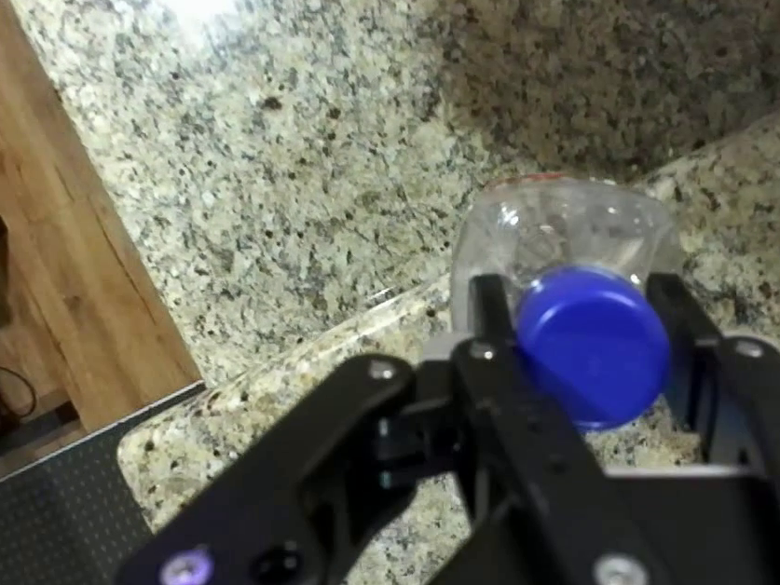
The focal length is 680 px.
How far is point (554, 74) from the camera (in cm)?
42.8
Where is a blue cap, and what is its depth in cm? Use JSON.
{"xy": [591, 332], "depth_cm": 13.8}
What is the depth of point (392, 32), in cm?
43.4
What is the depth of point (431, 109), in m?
0.436
